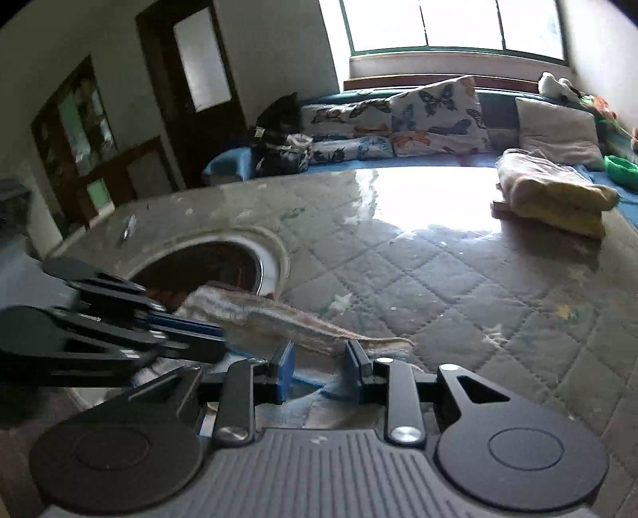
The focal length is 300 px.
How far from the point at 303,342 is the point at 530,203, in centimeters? 30.0 cm
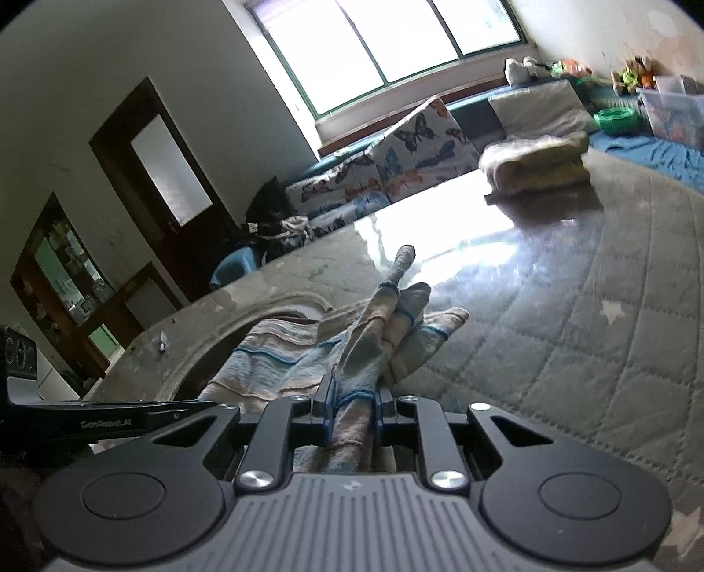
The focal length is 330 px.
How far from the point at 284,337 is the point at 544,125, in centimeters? 197.5 cm
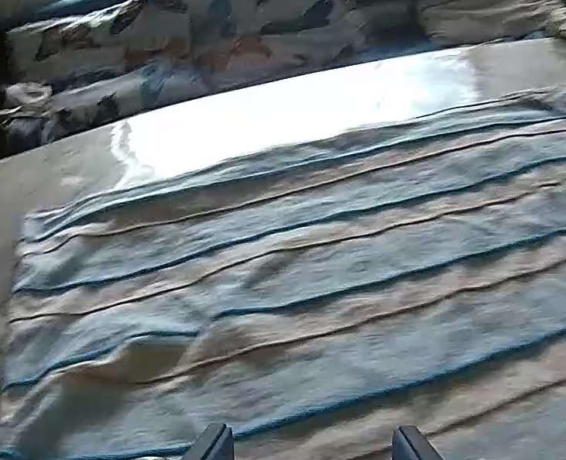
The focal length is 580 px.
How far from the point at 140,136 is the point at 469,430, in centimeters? 38.9 cm
